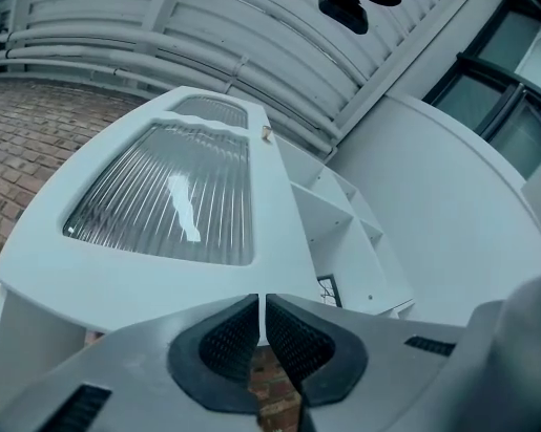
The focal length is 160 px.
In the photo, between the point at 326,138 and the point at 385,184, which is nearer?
the point at 385,184

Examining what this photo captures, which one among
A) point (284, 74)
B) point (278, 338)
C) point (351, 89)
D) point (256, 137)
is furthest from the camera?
point (351, 89)

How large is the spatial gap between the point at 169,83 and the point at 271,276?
1.33 m

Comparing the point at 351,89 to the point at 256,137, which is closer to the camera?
the point at 256,137

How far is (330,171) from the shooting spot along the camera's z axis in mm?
733

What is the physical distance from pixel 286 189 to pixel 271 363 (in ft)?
1.60

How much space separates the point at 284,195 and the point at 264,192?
0.092ft

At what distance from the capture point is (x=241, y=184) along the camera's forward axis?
194mm

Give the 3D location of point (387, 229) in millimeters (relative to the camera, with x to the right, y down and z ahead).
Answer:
(789, 87, 949)

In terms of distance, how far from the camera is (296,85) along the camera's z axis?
121.0cm

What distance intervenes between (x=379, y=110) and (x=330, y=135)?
22.27 inches

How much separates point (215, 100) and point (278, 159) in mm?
343

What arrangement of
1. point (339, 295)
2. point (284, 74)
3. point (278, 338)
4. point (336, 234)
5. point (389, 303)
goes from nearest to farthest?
1. point (278, 338)
2. point (389, 303)
3. point (339, 295)
4. point (336, 234)
5. point (284, 74)

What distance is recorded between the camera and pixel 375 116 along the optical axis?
1189 mm

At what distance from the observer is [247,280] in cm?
12.3

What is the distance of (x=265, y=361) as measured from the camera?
355 mm

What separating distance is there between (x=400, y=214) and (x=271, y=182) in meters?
1.09

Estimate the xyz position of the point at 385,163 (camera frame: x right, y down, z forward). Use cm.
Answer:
(88.6, -40.7, 105.8)

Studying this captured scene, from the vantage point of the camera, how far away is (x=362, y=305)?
41.0 centimetres

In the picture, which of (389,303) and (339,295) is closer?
(389,303)

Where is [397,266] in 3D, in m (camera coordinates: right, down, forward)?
(0.559, 0.220, 0.580)

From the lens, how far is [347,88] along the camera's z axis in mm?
1249

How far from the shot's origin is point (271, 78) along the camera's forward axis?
1138 mm
